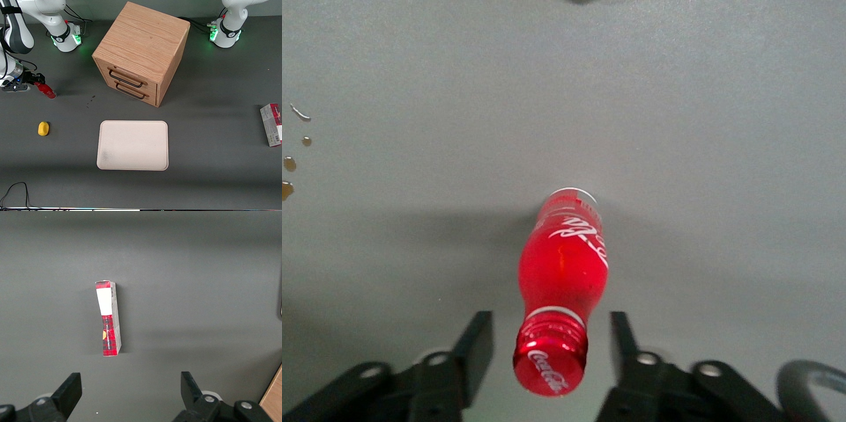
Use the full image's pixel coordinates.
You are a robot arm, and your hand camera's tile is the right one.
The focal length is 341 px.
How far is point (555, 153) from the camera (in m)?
0.285
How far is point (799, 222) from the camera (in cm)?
29.8
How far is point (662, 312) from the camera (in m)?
0.325
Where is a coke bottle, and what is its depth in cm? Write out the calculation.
Location: (562, 264)
Endpoints: (520, 290), (602, 294)
Apparent size = sqrt((602 - 520)**2 + (294 - 290)**2) = 82 px
True size ~ 4.2 cm
Distance from the camera = focal length * true size / apparent size = 341 * 4.2 / 82 = 17.5 cm
